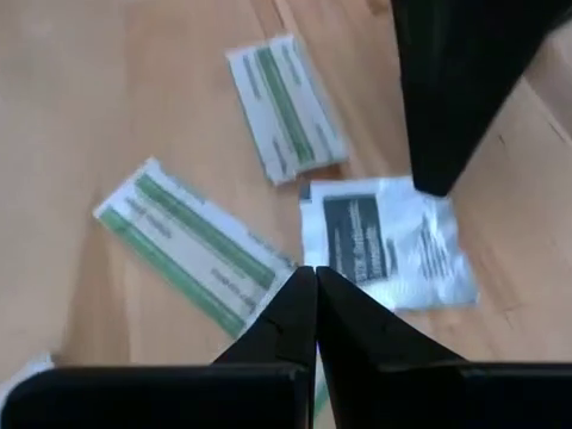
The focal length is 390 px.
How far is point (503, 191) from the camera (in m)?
0.144
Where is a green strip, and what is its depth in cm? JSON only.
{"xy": [225, 248], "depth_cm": 15.0}
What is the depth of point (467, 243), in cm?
13.7
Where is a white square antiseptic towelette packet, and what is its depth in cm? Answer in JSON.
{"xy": [379, 228], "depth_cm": 14.1}
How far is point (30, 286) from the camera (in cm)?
15.8
